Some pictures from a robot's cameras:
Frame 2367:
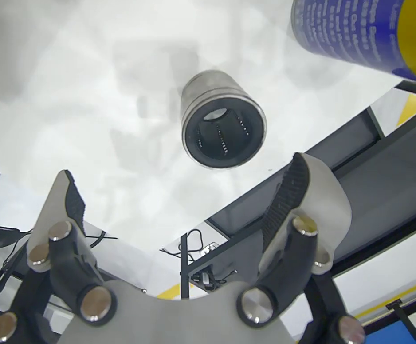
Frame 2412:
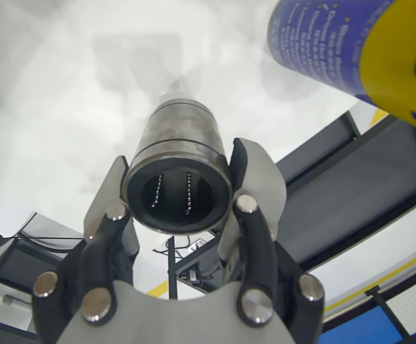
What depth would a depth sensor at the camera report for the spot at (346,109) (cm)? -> 21.8cm.
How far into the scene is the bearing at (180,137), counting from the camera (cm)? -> 10.1cm.
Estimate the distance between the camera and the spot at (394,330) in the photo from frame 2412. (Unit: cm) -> 173.4cm.
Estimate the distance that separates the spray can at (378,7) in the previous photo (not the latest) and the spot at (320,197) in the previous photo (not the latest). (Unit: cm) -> 8.5cm.
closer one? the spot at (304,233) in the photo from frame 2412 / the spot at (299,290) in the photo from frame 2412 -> The spot at (299,290) in the photo from frame 2412.
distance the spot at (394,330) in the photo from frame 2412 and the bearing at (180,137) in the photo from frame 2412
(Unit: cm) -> 258.7cm.
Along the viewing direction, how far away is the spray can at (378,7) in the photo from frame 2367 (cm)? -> 8.5cm.
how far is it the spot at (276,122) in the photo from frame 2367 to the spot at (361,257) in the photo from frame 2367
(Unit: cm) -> 75.6cm.
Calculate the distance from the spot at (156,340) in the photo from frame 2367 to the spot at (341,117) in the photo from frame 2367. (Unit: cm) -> 23.2cm.
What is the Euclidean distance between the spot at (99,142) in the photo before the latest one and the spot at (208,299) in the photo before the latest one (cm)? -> 18.4cm.
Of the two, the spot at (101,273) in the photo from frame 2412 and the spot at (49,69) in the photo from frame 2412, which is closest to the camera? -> The spot at (101,273) in the photo from frame 2412.
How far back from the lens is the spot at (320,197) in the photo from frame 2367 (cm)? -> 8.9cm.
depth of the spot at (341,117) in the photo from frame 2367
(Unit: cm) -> 21.0cm.
